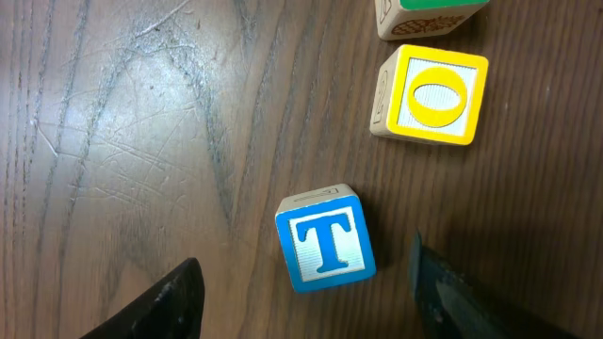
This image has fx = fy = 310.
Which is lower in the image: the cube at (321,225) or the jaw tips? the jaw tips
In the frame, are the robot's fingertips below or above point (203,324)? above
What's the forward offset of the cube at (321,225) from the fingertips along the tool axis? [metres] 0.016
